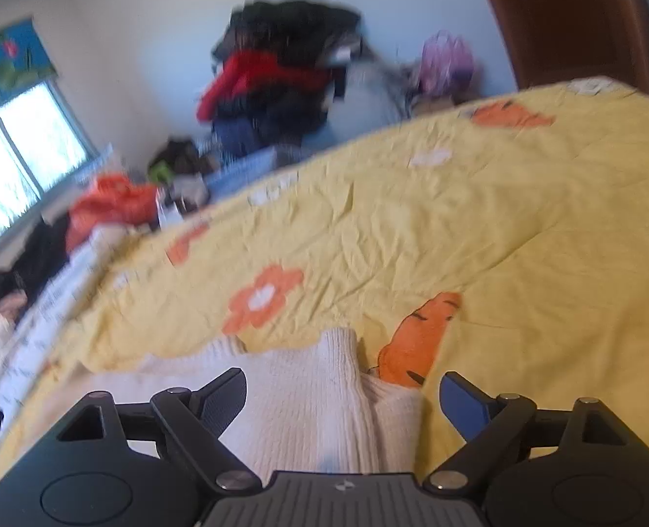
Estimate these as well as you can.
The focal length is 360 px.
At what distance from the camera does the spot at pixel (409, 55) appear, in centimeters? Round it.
Roughly 186 centimeters.
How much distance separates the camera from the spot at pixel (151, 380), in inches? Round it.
Roughly 12 inches.
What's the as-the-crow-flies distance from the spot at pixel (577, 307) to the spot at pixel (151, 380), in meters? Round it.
Roughly 0.36 meters.
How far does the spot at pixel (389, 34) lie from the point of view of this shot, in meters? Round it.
Roughly 1.81 meters.
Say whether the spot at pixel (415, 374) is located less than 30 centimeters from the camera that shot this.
Yes.
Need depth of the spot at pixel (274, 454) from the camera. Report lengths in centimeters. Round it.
Roughly 20 centimeters.
